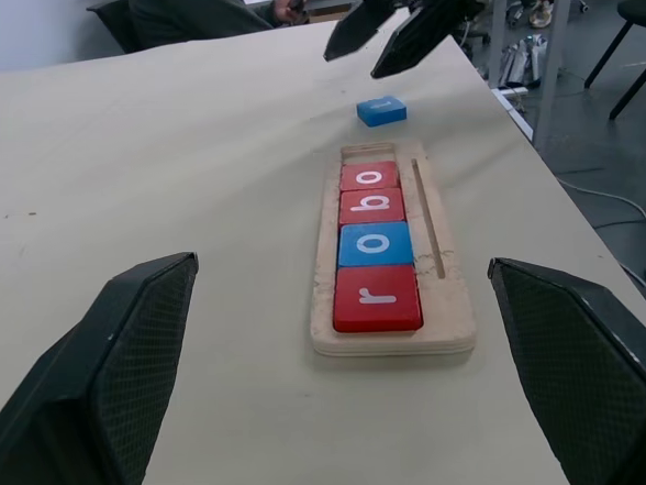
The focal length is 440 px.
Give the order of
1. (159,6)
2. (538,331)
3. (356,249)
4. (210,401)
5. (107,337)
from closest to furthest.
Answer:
1. (107,337)
2. (538,331)
3. (210,401)
4. (356,249)
5. (159,6)

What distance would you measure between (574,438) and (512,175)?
7.19 inches

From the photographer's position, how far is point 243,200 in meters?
0.249

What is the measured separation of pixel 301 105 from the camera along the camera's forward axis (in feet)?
1.182

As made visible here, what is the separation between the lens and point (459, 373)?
142 millimetres

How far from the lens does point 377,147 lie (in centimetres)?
26.8

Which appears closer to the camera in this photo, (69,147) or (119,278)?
(119,278)

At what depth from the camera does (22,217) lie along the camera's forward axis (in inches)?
10.93

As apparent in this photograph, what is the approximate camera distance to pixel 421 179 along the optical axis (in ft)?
0.751

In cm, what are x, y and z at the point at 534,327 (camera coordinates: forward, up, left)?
(8.5, -1.7, -4.1)

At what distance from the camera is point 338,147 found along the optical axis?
0.286 m

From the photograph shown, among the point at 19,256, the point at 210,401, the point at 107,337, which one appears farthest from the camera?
the point at 19,256

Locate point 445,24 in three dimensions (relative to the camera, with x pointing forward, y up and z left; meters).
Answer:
(0.276, 0.140, -0.078)

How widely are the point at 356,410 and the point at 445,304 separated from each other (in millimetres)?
50

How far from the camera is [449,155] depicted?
0.258 m

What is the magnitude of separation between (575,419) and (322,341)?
91mm

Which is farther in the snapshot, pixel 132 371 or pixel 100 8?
pixel 100 8

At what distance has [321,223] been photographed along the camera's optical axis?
21.0 cm

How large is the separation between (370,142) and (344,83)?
12.5 centimetres

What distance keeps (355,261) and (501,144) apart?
5.60 inches

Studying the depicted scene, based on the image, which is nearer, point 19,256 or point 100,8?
point 19,256

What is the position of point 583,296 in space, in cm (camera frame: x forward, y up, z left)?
(7.3, -0.9, -4.4)

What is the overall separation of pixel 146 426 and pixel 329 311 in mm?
97
